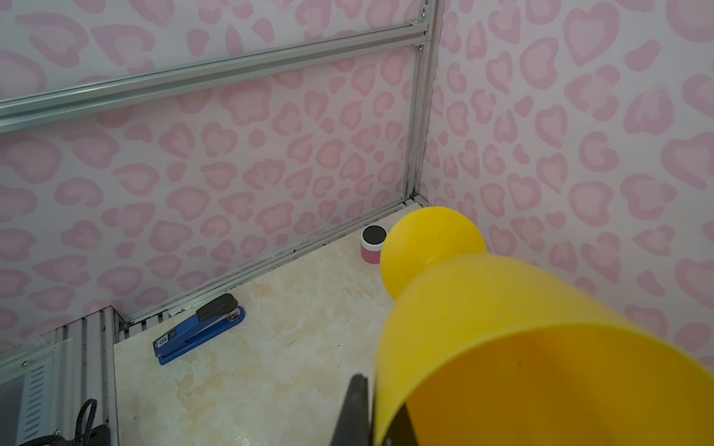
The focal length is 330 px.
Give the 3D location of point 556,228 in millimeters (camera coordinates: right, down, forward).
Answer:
(360, 9, 583)

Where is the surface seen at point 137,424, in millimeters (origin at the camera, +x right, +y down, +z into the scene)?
(-341, 292, 546)

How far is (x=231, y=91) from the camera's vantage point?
0.564 meters

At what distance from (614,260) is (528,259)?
162 mm

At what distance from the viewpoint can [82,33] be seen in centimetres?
43.2

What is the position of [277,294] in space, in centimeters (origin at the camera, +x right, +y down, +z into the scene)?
(-16.2, 13.7, 69.6)

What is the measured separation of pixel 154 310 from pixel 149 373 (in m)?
0.172

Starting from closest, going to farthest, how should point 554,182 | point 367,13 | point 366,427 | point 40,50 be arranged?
point 366,427 < point 40,50 < point 554,182 < point 367,13

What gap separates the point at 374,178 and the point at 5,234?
0.679 meters

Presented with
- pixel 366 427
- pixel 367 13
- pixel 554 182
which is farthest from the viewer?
pixel 367 13

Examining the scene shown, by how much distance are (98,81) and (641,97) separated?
73.3 centimetres

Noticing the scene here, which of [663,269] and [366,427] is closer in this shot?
[366,427]

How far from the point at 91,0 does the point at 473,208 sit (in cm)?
72.7

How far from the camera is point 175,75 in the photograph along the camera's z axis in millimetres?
483

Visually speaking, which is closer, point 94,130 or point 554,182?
point 94,130

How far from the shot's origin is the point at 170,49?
0.487 meters

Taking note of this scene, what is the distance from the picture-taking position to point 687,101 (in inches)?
14.64

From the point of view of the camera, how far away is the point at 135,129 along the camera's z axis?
1.733 ft

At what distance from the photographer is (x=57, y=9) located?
0.409 m

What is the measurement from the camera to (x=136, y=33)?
0.458 meters

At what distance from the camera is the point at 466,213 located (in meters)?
0.778

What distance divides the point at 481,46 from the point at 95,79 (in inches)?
24.15

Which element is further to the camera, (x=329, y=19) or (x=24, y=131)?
(x=329, y=19)
